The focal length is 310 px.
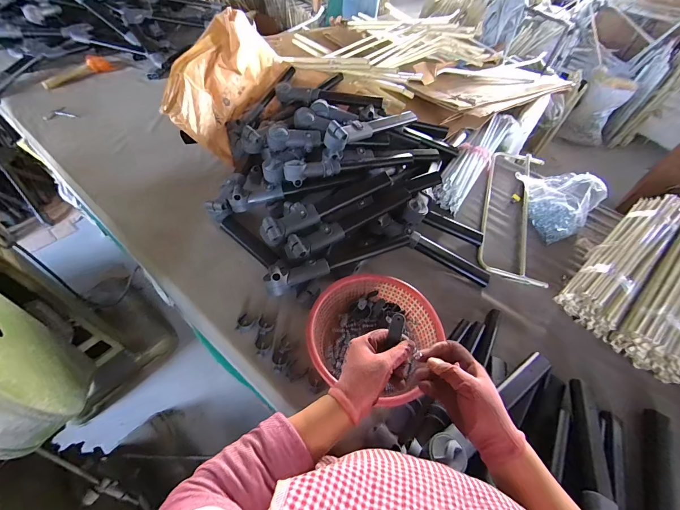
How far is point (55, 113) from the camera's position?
4.065 ft

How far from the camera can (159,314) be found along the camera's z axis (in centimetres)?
154.8

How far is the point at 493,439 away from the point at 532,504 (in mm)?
69

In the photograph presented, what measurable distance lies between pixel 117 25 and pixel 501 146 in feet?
6.28

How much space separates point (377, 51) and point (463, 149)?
81.5 cm

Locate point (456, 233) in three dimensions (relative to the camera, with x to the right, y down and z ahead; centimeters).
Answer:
(37.3, -7.0, 100.1)

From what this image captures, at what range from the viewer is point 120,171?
1.11 metres

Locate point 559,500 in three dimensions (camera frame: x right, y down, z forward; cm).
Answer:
(24.2, 27.1, 34.5)

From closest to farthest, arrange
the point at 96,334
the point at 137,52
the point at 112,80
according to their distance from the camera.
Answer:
the point at 96,334, the point at 112,80, the point at 137,52

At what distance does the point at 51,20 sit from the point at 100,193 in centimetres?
119.4

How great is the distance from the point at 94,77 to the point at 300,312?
1.47 m

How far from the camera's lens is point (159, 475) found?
96.9cm

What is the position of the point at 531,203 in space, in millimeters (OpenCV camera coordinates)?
(707, -191, 1158)

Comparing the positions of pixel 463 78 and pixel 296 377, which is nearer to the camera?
pixel 296 377

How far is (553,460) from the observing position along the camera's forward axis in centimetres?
61.3

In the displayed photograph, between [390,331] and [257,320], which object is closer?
[390,331]

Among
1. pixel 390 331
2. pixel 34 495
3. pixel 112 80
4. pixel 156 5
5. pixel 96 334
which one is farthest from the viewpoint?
pixel 156 5

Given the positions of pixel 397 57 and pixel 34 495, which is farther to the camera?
pixel 397 57

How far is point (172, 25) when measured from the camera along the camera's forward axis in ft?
5.59

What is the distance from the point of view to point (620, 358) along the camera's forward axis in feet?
2.62

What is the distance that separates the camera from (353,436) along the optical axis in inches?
25.36

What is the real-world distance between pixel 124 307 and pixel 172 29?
1481 millimetres

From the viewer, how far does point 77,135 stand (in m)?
1.19
